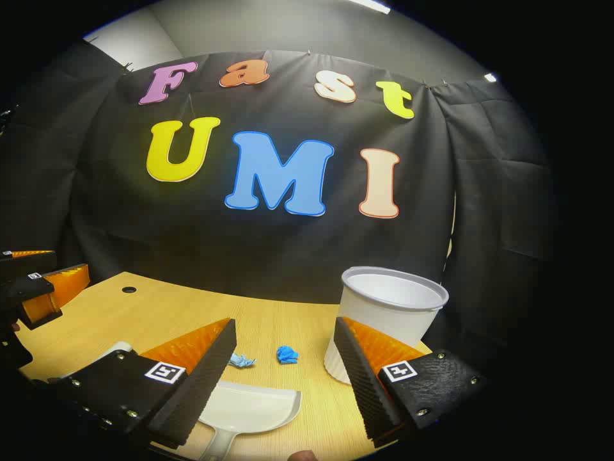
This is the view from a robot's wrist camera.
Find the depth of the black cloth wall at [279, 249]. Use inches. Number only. 26.7
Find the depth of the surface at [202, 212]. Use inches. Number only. 24.1
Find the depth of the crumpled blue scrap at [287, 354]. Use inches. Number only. 14.8
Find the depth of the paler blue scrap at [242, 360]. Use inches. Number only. 12.5
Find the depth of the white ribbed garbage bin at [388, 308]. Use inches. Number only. 10.3
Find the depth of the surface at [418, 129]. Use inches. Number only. 28.2
